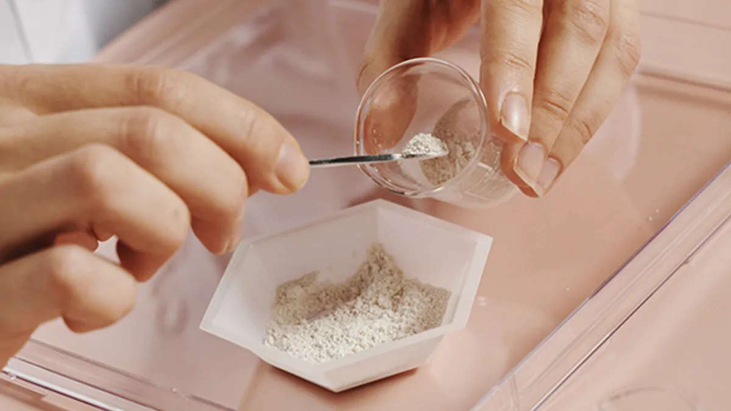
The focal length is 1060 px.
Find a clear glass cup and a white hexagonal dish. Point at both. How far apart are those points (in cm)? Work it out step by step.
Clear glass cup: pixel (440, 117), depth: about 30.7 cm
White hexagonal dish: pixel (339, 263), depth: about 34.0 cm
Difference in the image plane: about 5.3 cm
Depth difference = 34.0 - 30.7 = 3.3 cm
Distance = sqrt(difference in the image plane^2 + depth difference^2) = sqrt(5.3^2 + 3.3^2) = 6.2 cm
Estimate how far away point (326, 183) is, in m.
0.367
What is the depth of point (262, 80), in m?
0.398
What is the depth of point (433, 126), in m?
0.307
